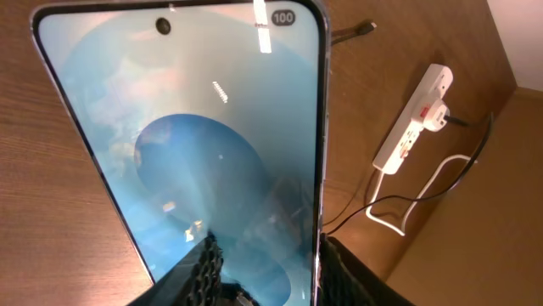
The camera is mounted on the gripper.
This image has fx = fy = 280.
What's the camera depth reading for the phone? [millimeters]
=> ~70 mm.
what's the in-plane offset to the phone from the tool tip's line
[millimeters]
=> 20 mm left, 59 mm up.
